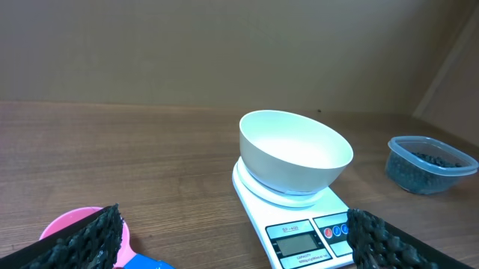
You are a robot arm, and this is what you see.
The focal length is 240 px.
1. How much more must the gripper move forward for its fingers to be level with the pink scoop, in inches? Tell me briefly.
Around 4.2 inches forward.
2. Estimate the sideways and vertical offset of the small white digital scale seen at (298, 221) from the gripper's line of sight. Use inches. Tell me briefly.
Shift it 3.0 inches to the right and 6.7 inches down.
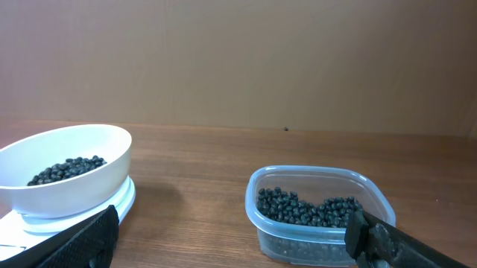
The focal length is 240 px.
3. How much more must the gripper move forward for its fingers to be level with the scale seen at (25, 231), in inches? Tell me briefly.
Around 5.6 inches forward.
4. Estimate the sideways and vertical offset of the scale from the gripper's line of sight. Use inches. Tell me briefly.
Shift it 10.1 inches to the left and 6.2 inches down.
